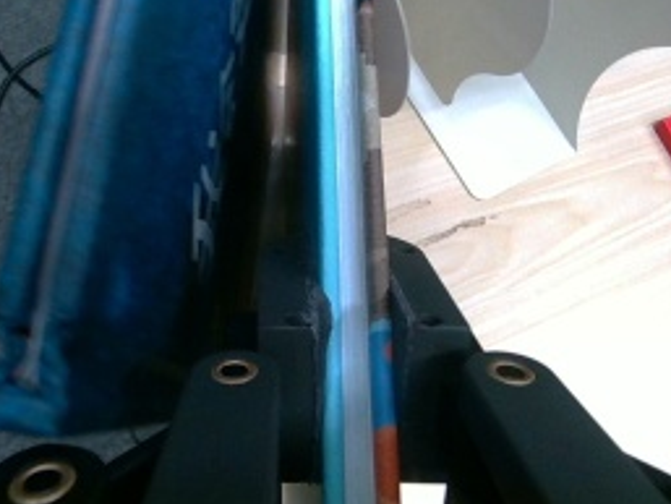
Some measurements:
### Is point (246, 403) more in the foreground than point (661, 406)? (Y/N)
Y

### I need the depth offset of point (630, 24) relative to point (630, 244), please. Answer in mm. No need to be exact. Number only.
-68

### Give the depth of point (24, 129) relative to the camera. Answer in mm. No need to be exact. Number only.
992

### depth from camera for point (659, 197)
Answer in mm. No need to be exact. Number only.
405

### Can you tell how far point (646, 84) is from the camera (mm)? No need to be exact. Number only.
429

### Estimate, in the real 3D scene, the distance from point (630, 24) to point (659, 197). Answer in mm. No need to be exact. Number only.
133

